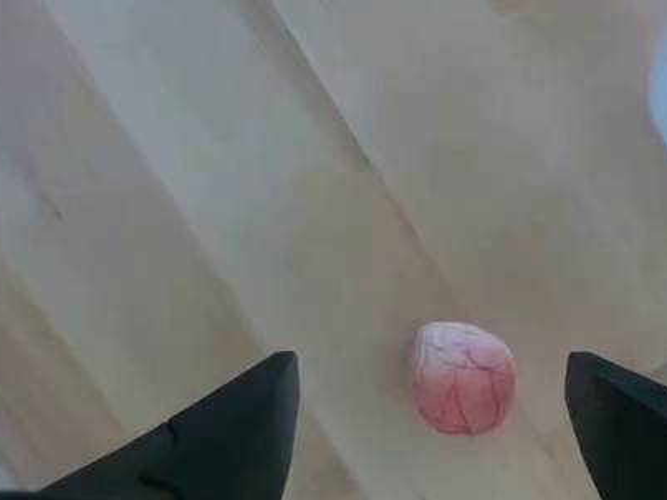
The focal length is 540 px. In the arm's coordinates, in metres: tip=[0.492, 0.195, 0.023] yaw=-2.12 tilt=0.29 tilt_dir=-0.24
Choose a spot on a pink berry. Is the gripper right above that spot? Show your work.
Pink berry: at (460, 381)
Where the gripper would land: (448, 372)
Error right in the image ≈ 0.002 m
Error up in the image ≈ -0.002 m
Image right, in the arm's axes = (cos(yaw), sin(yaw)) = (cos(-2.12), sin(-2.12)) = (-0.522, -0.853)
Image up, in the arm's axes = (-sin(yaw), cos(yaw)) = (0.853, -0.522)
Move = error right × image right + error up × image up = 0.002 × (-0.522, -0.853) + (-0.002) × (0.853, -0.522) = (-0.003, -0.001) m
Goal = tip + move = (0.492, 0.195) + (-0.003, -0.001) = (0.489, 0.194) m
Length of the move = √((-0.003)² + (-0.001)²) = 0.003 m
Lined up (within 0.02 m)? 0.003 < 0.02, so yes
